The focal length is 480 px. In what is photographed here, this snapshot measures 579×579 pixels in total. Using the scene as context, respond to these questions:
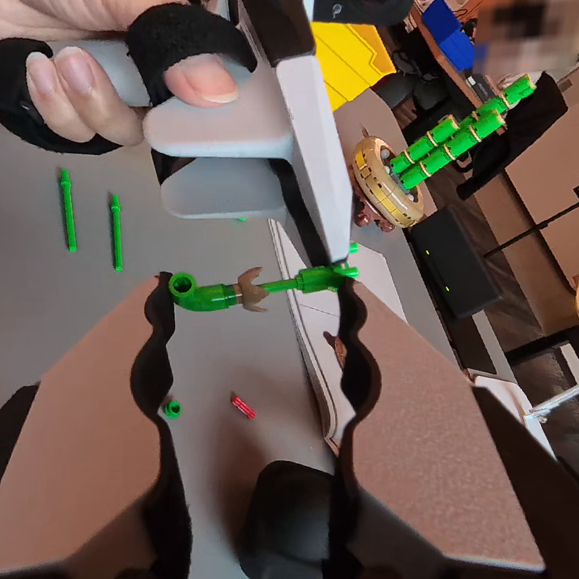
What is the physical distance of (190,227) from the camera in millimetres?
299

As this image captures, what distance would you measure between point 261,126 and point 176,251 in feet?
0.458

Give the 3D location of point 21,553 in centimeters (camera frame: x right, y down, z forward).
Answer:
(-3.6, 3.5, 5.9)

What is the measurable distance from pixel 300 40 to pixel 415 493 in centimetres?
13.7

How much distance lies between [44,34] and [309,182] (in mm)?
136

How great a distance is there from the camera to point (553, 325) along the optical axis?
441.6 centimetres

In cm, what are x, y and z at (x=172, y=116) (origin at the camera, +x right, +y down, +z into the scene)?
(-3.9, -5.5, 15.6)

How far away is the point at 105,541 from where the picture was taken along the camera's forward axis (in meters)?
0.062

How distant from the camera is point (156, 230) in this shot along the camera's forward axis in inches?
10.78

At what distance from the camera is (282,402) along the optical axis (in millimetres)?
280

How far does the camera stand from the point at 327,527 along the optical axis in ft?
0.624

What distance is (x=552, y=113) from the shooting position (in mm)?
2816

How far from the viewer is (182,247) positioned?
11.17 inches

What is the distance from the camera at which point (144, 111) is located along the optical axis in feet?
0.644

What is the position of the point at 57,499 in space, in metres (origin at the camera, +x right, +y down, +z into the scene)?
(-0.035, 0.031, 0.067)
